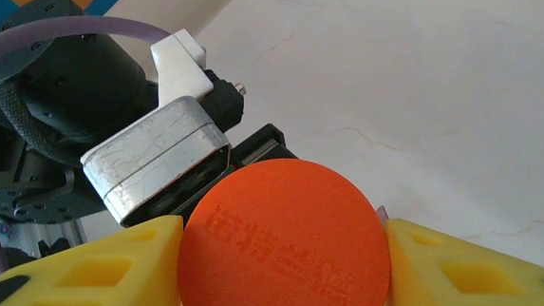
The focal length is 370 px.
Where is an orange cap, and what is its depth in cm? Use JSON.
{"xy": [283, 251], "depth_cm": 8.1}
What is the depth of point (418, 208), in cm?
40.0
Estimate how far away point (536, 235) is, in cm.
34.1
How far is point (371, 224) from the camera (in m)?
0.084
